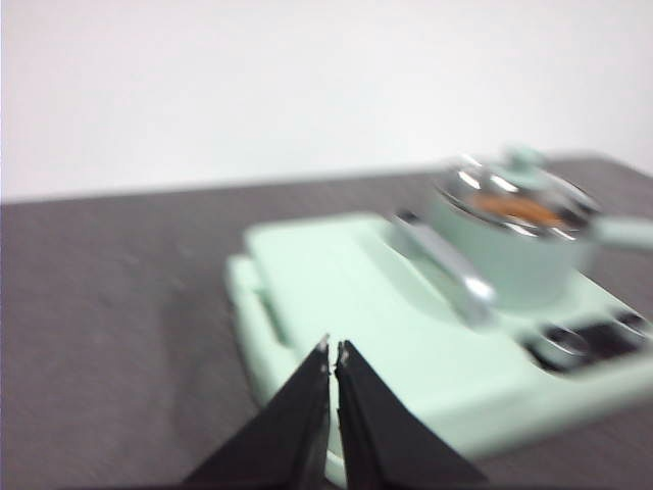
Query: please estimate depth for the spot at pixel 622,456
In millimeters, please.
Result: About 374 mm.
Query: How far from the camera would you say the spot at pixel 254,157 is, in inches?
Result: About 30 in.
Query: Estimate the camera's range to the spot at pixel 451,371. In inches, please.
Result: About 13 in.
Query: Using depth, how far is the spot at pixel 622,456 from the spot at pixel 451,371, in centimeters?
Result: About 18 cm.
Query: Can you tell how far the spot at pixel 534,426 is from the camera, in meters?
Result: About 0.35 m.
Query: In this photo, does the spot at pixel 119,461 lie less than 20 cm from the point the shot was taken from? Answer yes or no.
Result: No.
